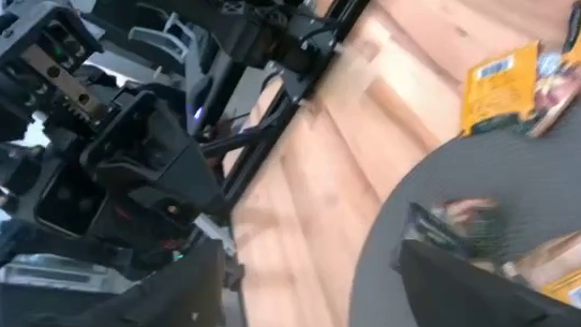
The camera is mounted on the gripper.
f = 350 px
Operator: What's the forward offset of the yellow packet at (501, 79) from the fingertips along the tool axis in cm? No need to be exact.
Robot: 23cm
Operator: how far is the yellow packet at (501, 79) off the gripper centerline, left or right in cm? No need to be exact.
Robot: 19cm to the right
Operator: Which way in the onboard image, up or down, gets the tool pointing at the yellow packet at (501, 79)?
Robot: up
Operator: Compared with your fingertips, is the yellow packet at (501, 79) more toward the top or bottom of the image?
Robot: top
